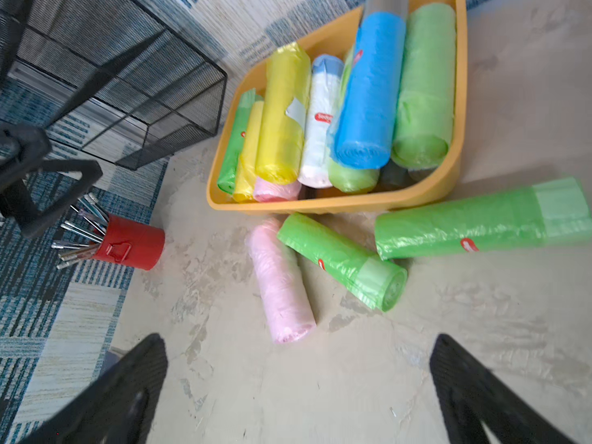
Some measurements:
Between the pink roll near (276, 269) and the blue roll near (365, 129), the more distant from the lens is the pink roll.
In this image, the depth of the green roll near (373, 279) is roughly 25.2 cm.
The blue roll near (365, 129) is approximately 4.1 cm in width.
